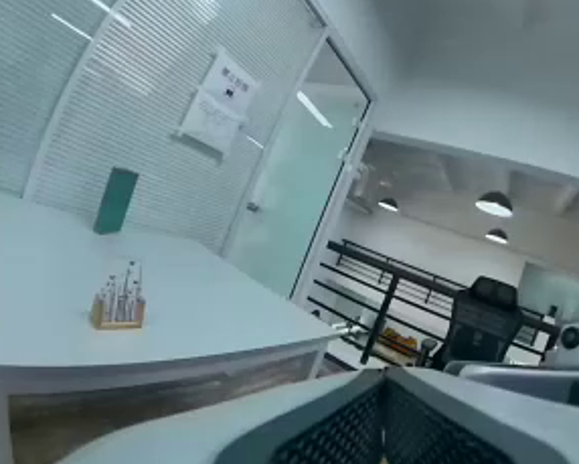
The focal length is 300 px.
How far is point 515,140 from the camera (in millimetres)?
1901

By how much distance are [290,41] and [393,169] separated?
3971 mm

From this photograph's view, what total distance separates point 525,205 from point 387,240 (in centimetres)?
268.0

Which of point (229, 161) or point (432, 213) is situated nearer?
point (229, 161)

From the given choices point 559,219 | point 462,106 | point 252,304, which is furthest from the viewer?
point 559,219

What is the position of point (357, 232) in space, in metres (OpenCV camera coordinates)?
(1.210, 0.003, 5.470)

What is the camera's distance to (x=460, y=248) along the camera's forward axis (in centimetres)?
494.1

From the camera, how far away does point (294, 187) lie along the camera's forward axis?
2.367m

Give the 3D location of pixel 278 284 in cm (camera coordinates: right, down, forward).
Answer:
(-9.9, 43.6, 259.8)

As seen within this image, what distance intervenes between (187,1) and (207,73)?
0.374m

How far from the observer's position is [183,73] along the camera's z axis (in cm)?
145.9

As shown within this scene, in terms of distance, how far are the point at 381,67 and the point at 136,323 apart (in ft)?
8.978

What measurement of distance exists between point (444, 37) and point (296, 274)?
2.794 m

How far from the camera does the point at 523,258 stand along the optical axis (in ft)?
13.926

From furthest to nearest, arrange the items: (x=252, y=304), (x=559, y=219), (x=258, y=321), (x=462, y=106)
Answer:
(x=559, y=219) > (x=462, y=106) > (x=252, y=304) > (x=258, y=321)

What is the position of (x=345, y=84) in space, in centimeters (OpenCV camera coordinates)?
(41.6, -125.0, 240.1)

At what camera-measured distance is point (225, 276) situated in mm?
1356

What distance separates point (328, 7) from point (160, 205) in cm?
169.6

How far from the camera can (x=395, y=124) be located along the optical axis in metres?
2.585

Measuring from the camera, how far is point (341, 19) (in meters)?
1.985

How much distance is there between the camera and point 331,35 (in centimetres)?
198.7

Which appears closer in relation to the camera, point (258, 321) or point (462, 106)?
point (258, 321)

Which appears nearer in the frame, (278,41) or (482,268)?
(278,41)
